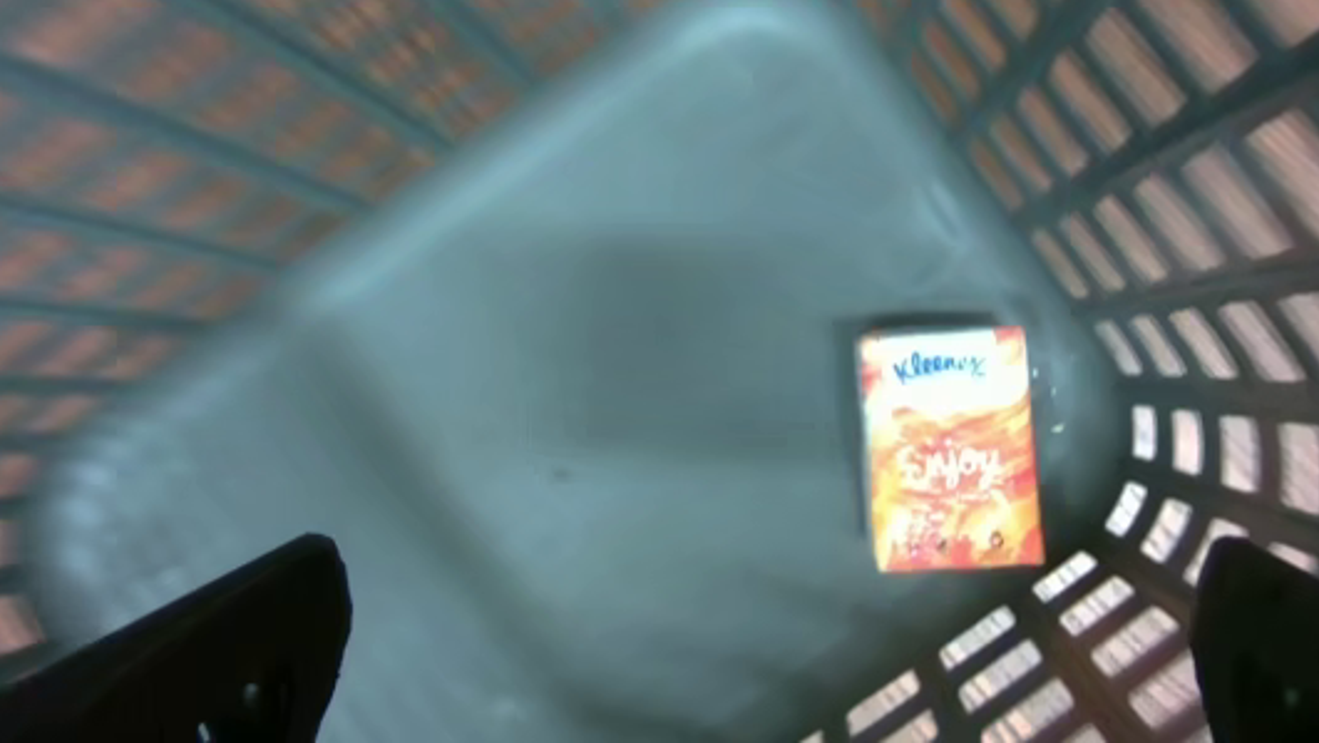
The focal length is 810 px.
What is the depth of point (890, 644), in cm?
27.3
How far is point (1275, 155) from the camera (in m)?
0.145
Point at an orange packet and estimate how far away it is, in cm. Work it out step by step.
Location: (947, 408)
Edges: (941, 331), (959, 567)
Span in the image = sqrt((959 - 941)**2 + (567 - 331)**2) = 237 px
Physical span ~ 7.2 cm
Distance = focal length * physical span / span in the image = 810 * 7.2 / 237 = 24.6 cm
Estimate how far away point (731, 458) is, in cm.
28.3
